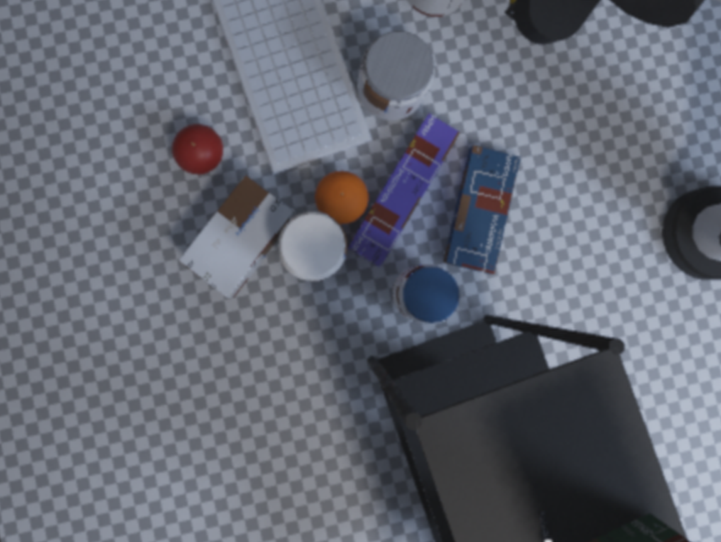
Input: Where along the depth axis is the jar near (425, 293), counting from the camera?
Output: about 0.848 meters
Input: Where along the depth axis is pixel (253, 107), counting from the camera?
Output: about 0.934 meters
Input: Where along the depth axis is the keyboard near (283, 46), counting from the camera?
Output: about 0.938 meters
